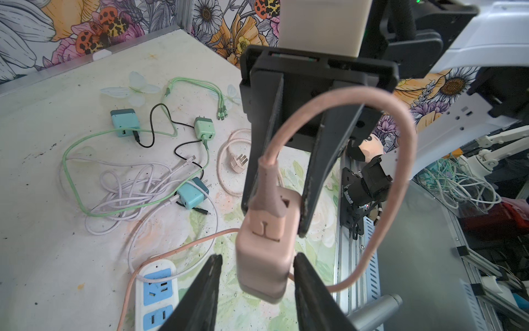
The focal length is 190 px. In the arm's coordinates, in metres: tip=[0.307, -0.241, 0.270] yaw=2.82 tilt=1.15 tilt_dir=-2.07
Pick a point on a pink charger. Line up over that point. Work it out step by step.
Pink charger: pixel (263, 263)
Spot straight below the gripper: (256, 266)
Offset right in the picture ≈ -0.004 m
Offset up in the picture ≈ -0.001 m
Picture right, in the arm's axes = (cos(yaw), sin(yaw)) = (cos(2.82), sin(2.82)) = (-0.949, 0.316)
Picture up, in the arm's axes = (-sin(yaw), cos(yaw)) = (-0.316, -0.949)
Move = offset right × picture right + offset up × picture up = -0.004 × (-0.949, 0.316) + (-0.001) × (-0.316, -0.949) = (0.004, 0.000) m
Target = tip + move = (0.307, -0.241) + (0.004, 0.000) = (0.311, -0.241) m
Length of the move = √(0.004² + 0.000²) = 0.004 m
Lined up before moving (within 0.02 m)? 0.004 < 0.02, so yes
